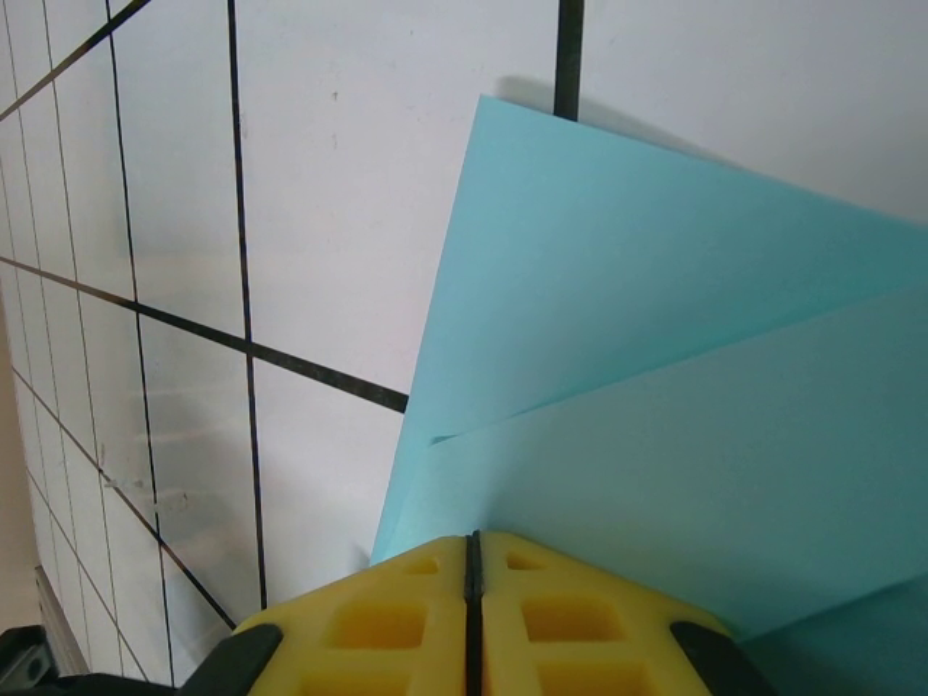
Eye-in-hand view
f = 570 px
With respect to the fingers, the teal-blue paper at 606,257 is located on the right.
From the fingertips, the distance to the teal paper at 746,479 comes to 5 centimeters.
